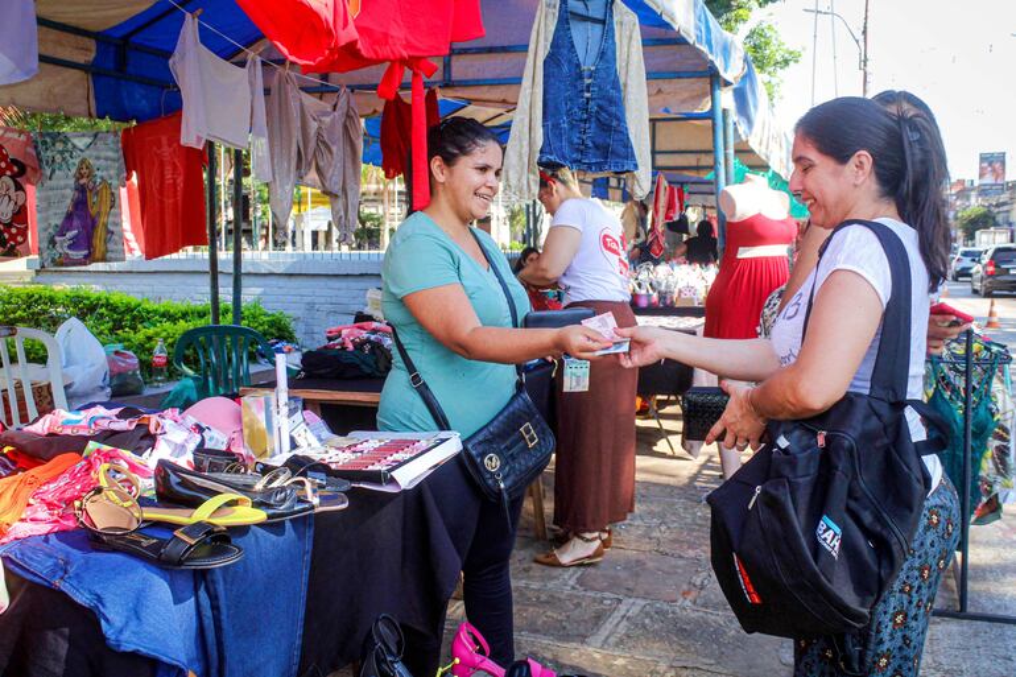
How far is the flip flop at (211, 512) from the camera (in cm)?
177.5
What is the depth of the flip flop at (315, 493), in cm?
200.0
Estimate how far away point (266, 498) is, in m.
1.882
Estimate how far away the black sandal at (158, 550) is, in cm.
165.7
